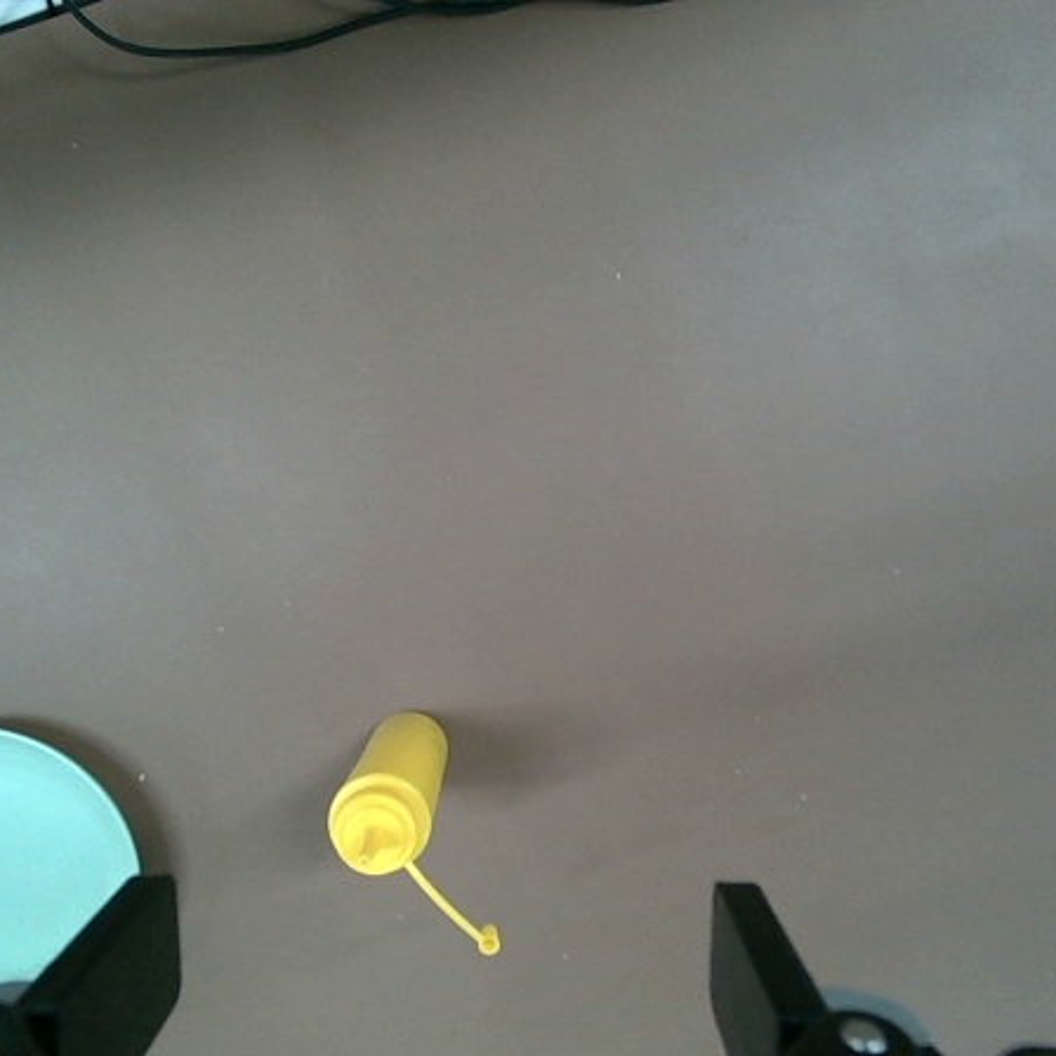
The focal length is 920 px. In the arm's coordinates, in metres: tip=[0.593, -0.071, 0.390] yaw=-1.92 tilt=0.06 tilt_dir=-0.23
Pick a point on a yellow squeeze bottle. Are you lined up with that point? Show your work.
Yellow squeeze bottle: at (383, 807)
Where the gripper would land: (494, 633)
Gap right in the picture: about -0.049 m
Gap up in the picture: about -0.061 m
Picture right, in the arm's axes = (cos(yaw), sin(yaw)) = (cos(-1.92), sin(-1.92)) = (-0.342, -0.940)
Picture up, in the arm's axes = (-sin(yaw), cos(yaw)) = (0.940, -0.342)
Move = gap right * picture right + gap up * picture up = -0.049 * (-0.342, -0.940) + (-0.061) * (0.940, -0.342) = (-0.041, 0.067) m
Goal = tip + move = (0.593, -0.071) + (-0.041, 0.067) = (0.552, -0.004) m
Length of the move = sqrt((-0.041)^2 + 0.067^2) = 0.079 m
Lined up (within 0.02 m)? 0.079 >= 0.02, so no
